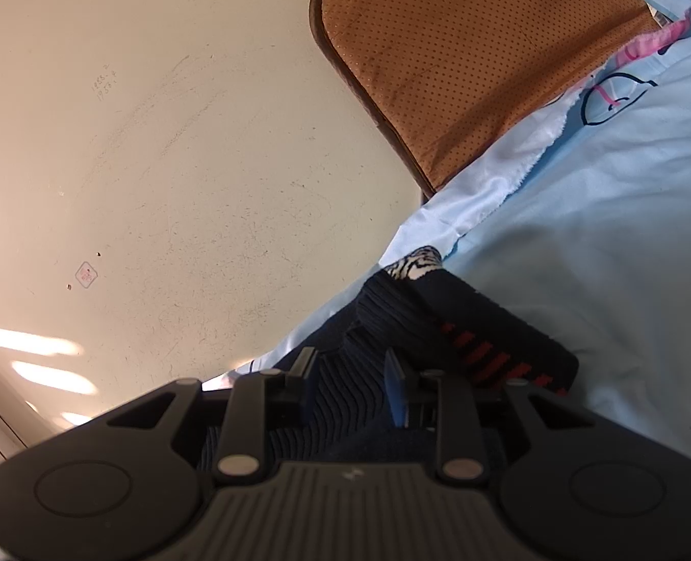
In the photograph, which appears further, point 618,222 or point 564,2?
point 564,2

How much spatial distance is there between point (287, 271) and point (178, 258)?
103 mm

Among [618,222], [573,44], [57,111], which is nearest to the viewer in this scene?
[618,222]

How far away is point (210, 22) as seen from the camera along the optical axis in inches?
9.56

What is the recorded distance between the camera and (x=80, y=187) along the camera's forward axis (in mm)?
295

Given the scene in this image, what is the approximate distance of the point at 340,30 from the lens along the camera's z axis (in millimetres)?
231

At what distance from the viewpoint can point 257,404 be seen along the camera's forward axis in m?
0.078

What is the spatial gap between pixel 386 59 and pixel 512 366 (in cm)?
22.3

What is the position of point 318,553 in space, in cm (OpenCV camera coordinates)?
(-0.4, 3.5, 4.0)

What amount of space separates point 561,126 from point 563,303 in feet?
0.534

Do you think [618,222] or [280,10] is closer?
[618,222]

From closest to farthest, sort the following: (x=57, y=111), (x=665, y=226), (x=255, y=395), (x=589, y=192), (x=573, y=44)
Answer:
(x=255, y=395)
(x=665, y=226)
(x=589, y=192)
(x=573, y=44)
(x=57, y=111)

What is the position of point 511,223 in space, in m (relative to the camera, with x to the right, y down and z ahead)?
(0.104, -0.036, 0.222)

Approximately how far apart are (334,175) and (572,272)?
0.197m

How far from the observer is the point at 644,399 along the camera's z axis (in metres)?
0.090

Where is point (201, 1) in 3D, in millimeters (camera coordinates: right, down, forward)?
(-121, -228, 235)

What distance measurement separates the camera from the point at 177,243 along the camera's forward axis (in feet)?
1.045

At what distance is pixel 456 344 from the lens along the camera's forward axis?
0.129 meters

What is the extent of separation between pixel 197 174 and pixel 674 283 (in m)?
0.326

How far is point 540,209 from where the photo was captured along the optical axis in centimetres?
20.7

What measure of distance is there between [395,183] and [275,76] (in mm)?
129

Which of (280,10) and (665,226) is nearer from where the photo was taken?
(665,226)

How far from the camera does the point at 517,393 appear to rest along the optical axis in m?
0.081
